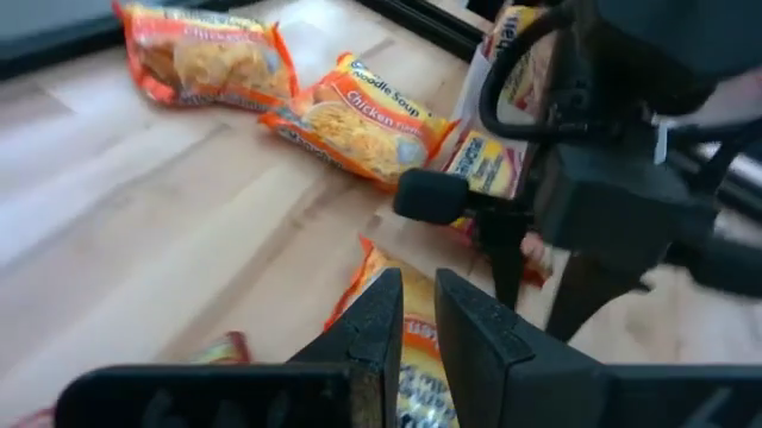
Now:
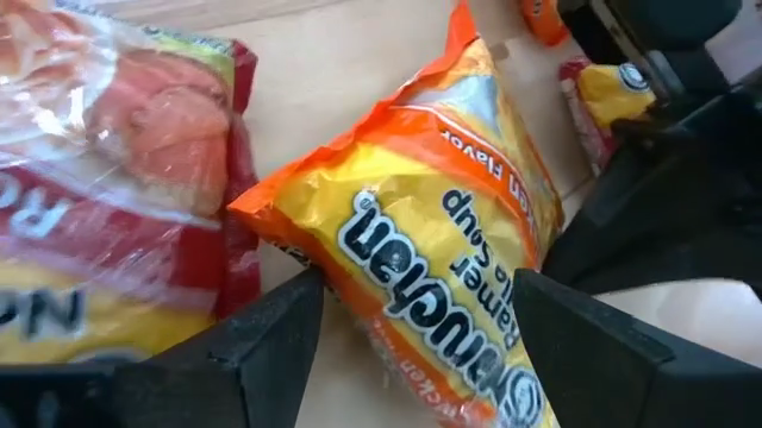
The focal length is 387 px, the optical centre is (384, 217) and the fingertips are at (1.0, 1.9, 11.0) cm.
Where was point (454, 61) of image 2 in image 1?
[361, 270]
